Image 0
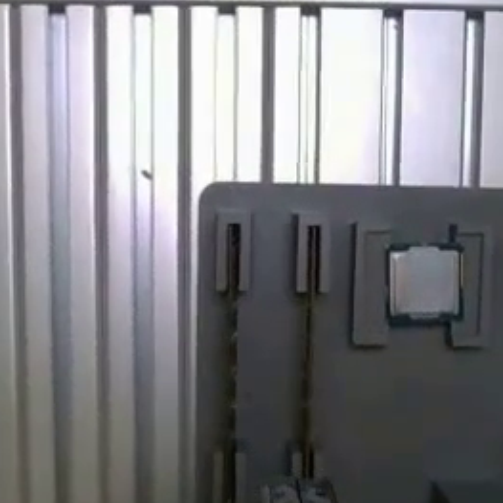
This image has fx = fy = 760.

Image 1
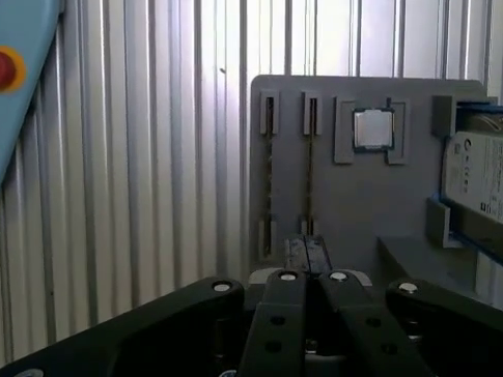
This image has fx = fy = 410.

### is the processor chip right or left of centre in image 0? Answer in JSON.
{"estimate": "right"}

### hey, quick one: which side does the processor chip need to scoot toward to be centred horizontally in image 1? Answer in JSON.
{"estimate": "left"}

